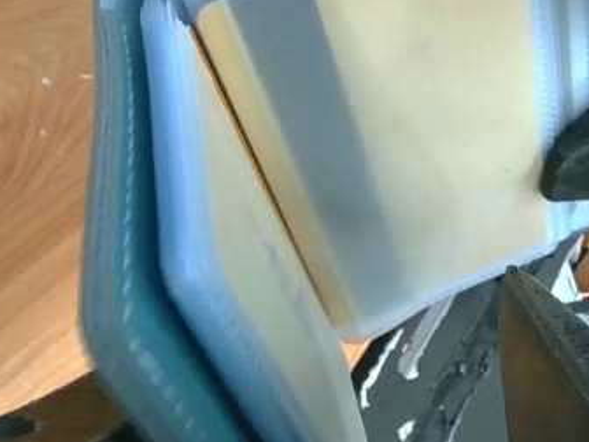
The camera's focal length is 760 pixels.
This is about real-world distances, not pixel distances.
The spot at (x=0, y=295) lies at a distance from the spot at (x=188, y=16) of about 5 inches.
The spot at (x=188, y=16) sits 5 inches from the camera.
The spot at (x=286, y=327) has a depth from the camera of 4 inches.
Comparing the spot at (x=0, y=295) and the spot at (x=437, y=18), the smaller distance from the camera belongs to the spot at (x=437, y=18).
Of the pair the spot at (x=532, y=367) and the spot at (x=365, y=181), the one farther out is the spot at (x=365, y=181).
